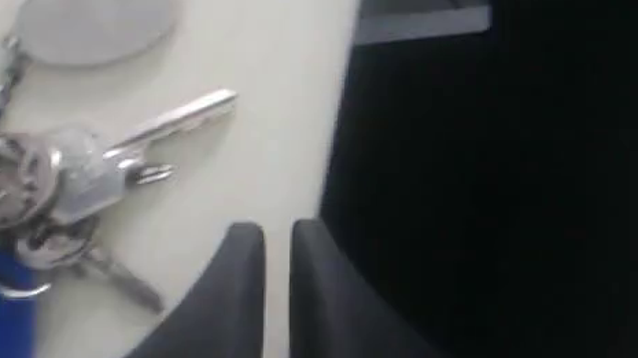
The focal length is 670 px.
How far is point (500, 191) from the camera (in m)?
0.17
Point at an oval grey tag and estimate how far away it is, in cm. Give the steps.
Position in the image: (98, 11)
Endpoints: (18, 13), (179, 13)
Apparent span = 179 - 18 = 161 px
Physical span ≈ 3.6 cm
Depth = focal length · physical span / apparent span = 670 · 3.6 / 161 = 15.0 cm
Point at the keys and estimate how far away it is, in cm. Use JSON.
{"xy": [6, 188], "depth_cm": 14.2}
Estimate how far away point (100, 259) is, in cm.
14.6
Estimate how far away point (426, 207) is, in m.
0.16
